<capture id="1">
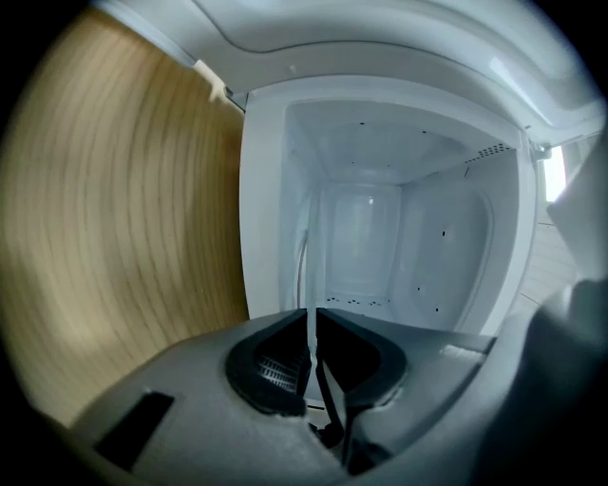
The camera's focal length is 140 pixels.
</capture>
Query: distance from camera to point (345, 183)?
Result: 306 millimetres.
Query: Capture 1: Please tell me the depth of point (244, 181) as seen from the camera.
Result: 74 millimetres.
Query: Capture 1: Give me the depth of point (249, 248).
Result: 82 millimetres.
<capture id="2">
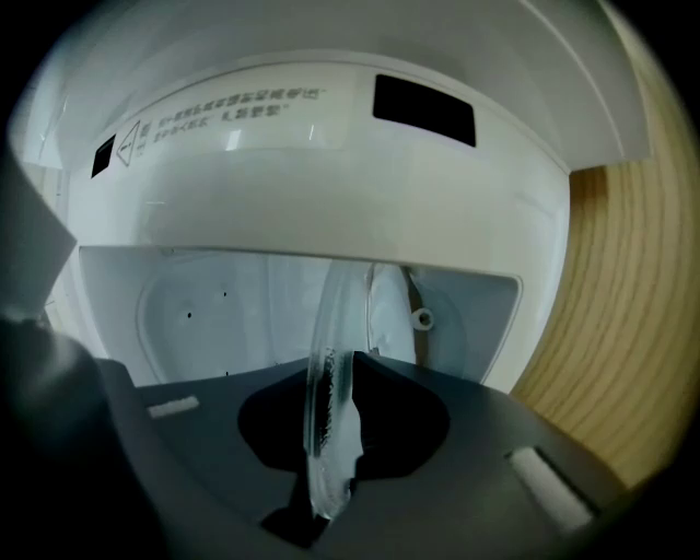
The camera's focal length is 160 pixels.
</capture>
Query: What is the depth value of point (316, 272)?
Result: 296 millimetres.
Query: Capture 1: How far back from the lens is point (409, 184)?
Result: 250 millimetres.
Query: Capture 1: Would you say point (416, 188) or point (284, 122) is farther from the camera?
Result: Point (416, 188).
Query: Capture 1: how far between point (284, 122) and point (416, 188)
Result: 283 millimetres.
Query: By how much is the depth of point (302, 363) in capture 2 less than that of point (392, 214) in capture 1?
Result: 216 millimetres.
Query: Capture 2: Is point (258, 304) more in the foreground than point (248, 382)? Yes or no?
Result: No.
